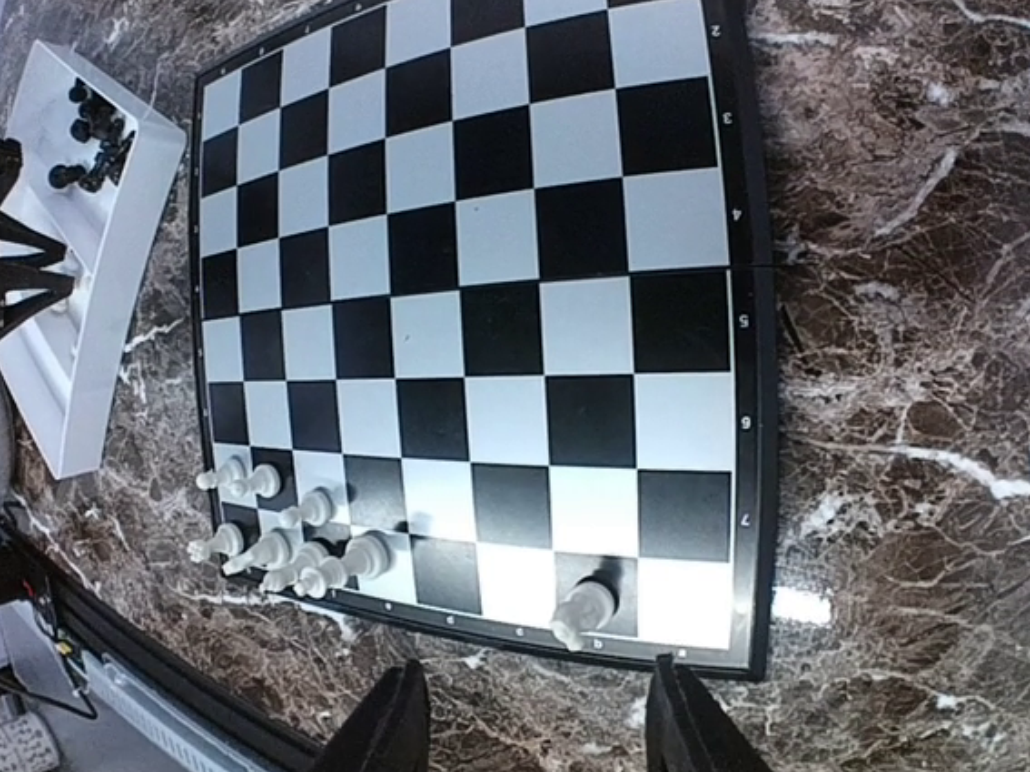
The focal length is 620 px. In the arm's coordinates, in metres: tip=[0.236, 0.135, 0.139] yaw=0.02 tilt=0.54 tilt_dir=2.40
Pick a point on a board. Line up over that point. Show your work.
Board: at (485, 291)
Spot straight below the gripper: (677, 509)
Error right in the image ≈ -0.070 m
Error up in the image ≈ 0.072 m
Image right, in the arm's axes = (cos(yaw), sin(yaw)) = (cos(0.02), sin(0.02)) = (1.000, 0.020)
Image up, in the arm's axes = (-sin(yaw), cos(yaw)) = (-0.020, 1.000)
Move = error right * image right + error up * image up = -0.070 * (1.000, 0.020) + 0.072 * (-0.020, 1.000) = (-0.071, 0.071) m
New position = tip + move = (0.236, 0.135) + (-0.071, 0.071) = (0.165, 0.206) m
Length of the move = sqrt((-0.071)^2 + 0.071^2) = 0.100 m
Lined up already (within 0.02 m)? 0.100 >= 0.02, so no
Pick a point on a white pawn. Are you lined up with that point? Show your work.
White pawn: at (207, 545)
Spot straight below the gripper: (677, 509)
Error right in the image ≈ -0.225 m
Error up in the image ≈ -0.046 m
Image right, in the arm's axes = (cos(yaw), sin(yaw)) = (cos(0.02), sin(0.02)) = (1.000, 0.020)
Image up, in the arm's axes = (-sin(yaw), cos(yaw)) = (-0.020, 1.000)
Move = error right * image right + error up * image up = -0.225 * (1.000, 0.020) + (-0.046) * (-0.020, 1.000) = (-0.224, -0.051) m
New position = tip + move = (0.236, 0.135) + (-0.224, -0.051) = (0.012, 0.084) m
Length of the move = sqrt((-0.224)^2 + (-0.051)^2) = 0.230 m
Lined up (within 0.02 m)? 0.230 >= 0.02, so no
